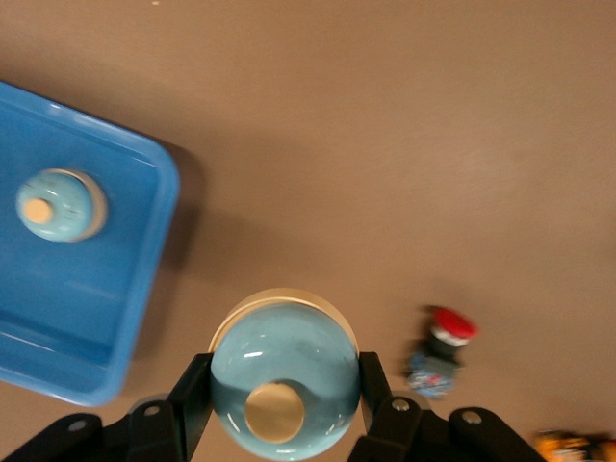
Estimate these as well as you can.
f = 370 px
Find the depth of the spot at <64, 114>. Answer: 11.4 inches
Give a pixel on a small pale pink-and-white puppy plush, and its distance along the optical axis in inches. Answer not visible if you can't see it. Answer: not visible
Is the pale blue bell at <284, 386> located more distant from the camera compared to the spot at <398, 237>? Yes or no? Answer not visible if you can't see it. Answer: no
